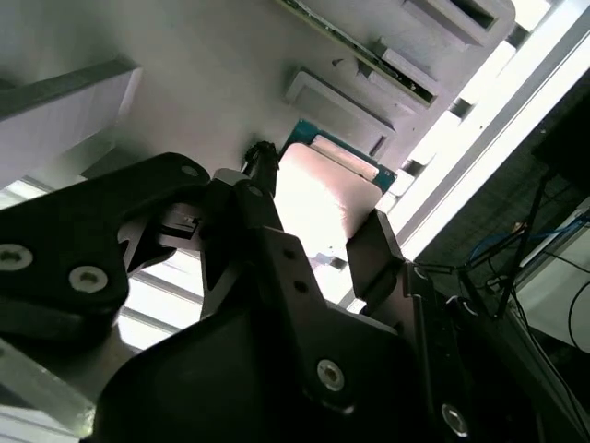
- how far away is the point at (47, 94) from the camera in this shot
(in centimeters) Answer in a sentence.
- The point at (47, 94) appears at a camera distance of 12.2 centimeters.
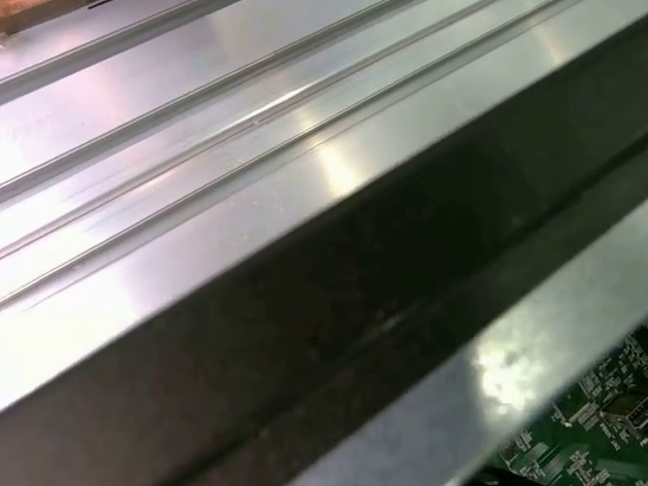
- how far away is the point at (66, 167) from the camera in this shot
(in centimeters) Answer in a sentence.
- The point at (66, 167) appears at a camera distance of 19.2 centimeters.
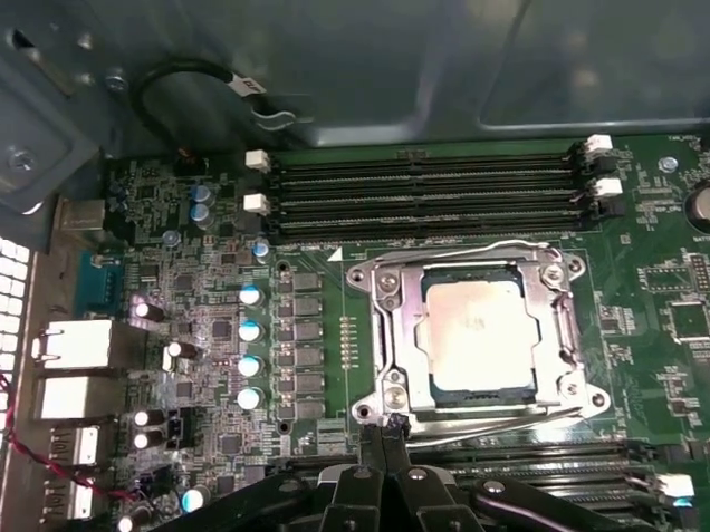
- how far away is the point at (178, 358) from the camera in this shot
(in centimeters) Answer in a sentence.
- The point at (178, 358) appears at a camera distance of 18.4 centimeters.
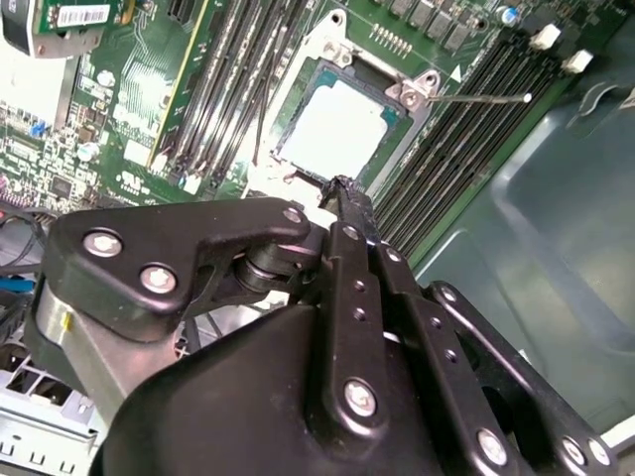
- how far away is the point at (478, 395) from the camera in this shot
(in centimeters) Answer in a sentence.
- The point at (478, 395) appears at a camera distance of 7.9 centimeters.
